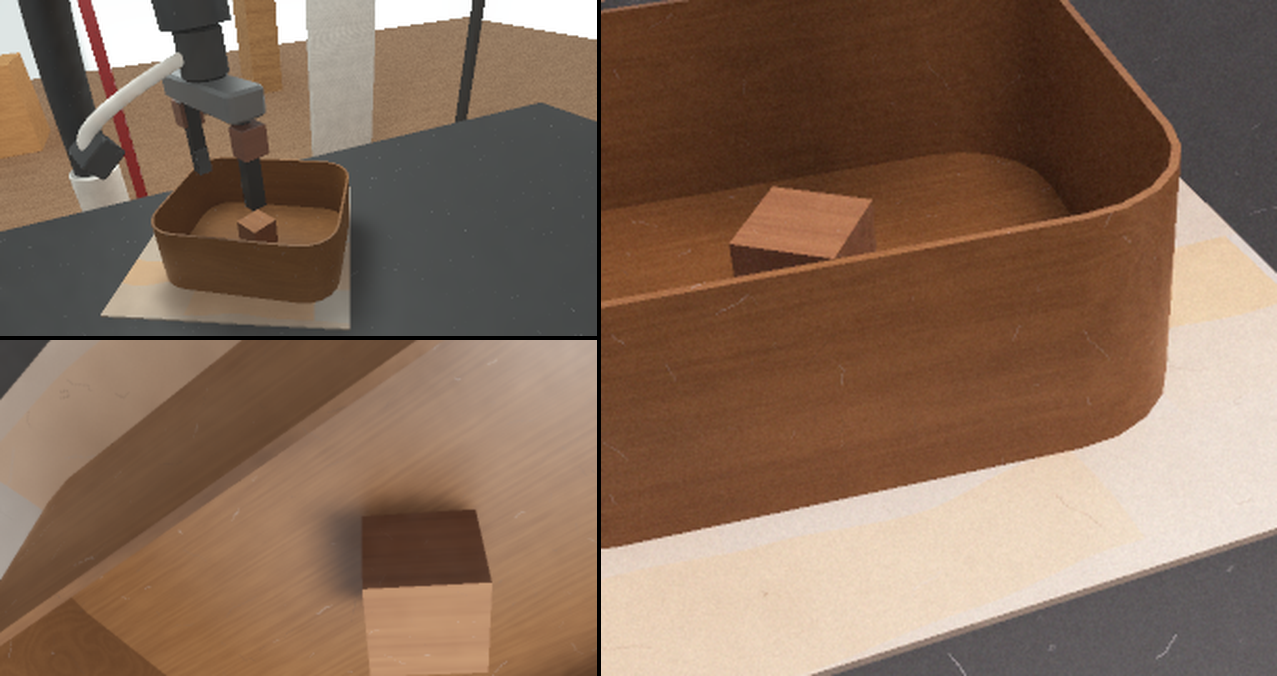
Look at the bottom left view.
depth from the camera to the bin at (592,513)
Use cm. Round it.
Looks like 25 centimetres.

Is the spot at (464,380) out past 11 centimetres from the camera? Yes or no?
yes

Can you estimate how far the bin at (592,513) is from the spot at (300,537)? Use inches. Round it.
Straight line: 4 inches.

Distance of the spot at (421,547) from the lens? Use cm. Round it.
I'd estimate 23 centimetres.

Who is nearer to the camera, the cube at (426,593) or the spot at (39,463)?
Should be the cube at (426,593).

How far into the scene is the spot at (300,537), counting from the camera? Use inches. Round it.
That's 10 inches.

